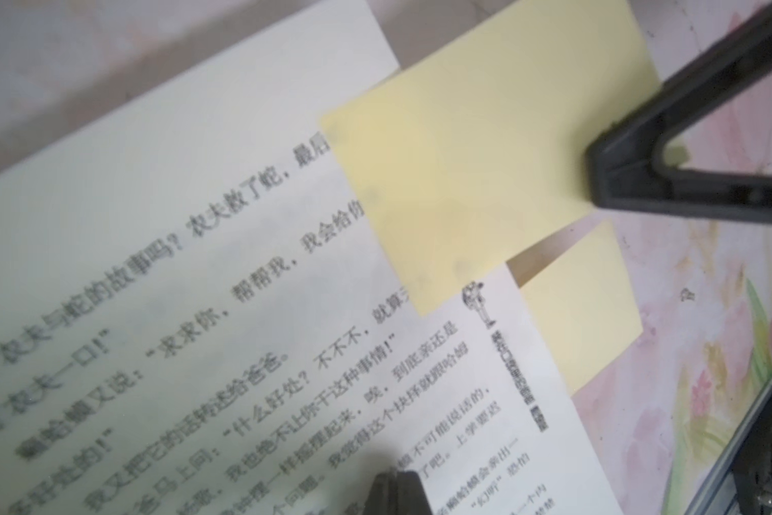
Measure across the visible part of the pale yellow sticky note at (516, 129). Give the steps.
True span ≈ 8.4 cm
Endpoints: (369, 218), (647, 52)
Apparent span = √((647 - 369)² + (218 - 52)²) = 324 px
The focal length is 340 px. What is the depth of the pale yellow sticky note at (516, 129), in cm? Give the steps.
Depth = focal length × true span / apparent span = 340 × 8.4 / 324 = 8.8 cm
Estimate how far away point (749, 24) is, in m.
0.07
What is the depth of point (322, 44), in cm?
7.8
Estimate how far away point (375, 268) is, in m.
0.09
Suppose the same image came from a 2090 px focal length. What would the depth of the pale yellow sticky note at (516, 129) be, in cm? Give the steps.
Depth = focal length × true span / apparent span = 2090 × 8.4 / 324 = 54.2 cm
